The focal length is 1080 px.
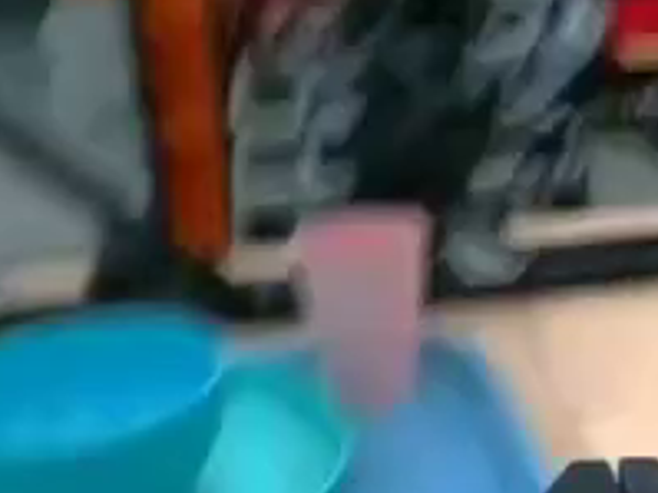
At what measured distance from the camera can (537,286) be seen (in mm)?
852

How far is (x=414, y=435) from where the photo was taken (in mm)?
642

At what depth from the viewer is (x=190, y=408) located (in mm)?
515

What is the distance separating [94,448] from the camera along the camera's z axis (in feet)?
1.63

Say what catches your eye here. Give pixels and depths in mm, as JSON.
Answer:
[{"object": "tray", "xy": [474, 428], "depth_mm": 640}]

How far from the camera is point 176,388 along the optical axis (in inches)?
22.69

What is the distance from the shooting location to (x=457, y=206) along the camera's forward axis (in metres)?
0.87

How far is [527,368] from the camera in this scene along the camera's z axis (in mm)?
722

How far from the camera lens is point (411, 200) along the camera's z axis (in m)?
0.84
